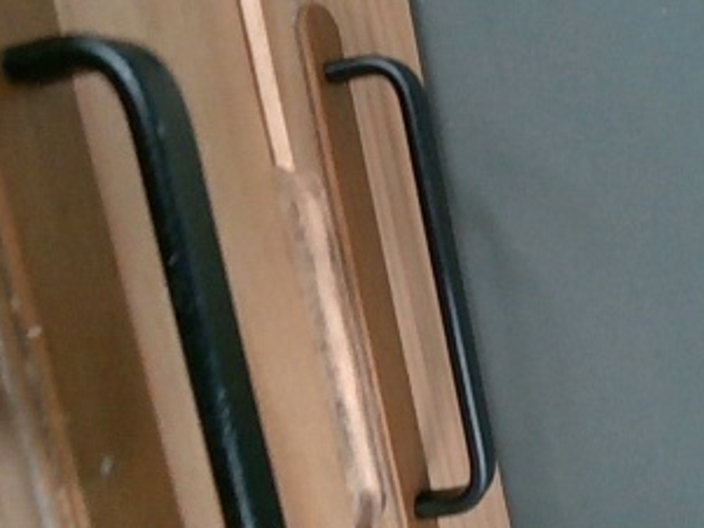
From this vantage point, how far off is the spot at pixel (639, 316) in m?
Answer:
0.422
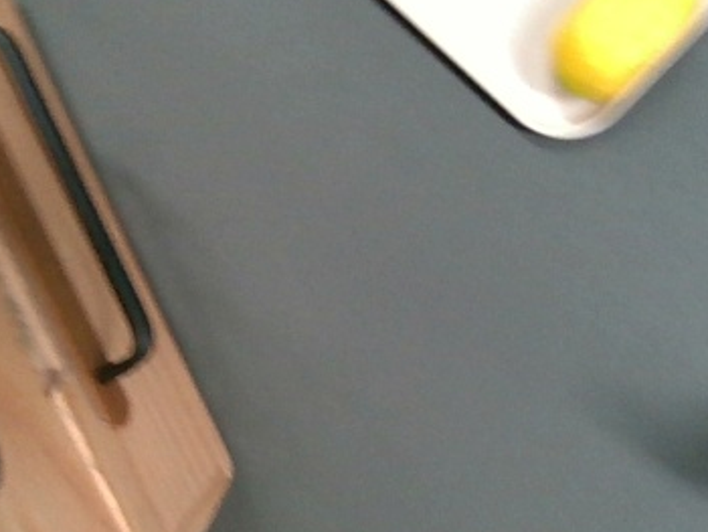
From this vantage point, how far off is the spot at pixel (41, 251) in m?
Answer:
0.336
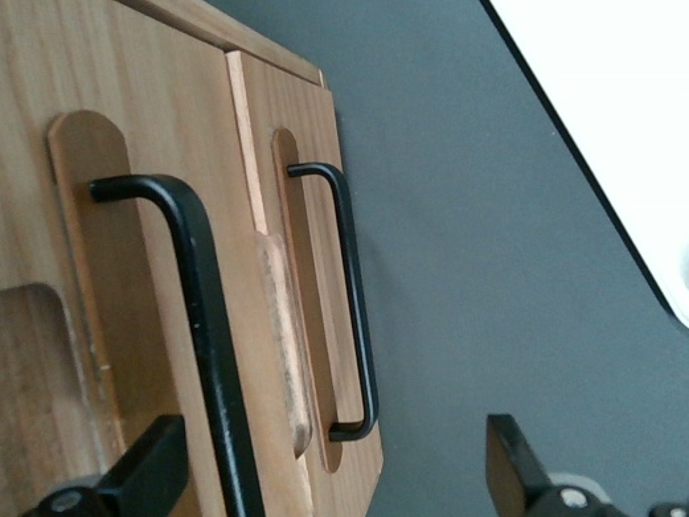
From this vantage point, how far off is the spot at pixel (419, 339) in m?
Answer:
0.431
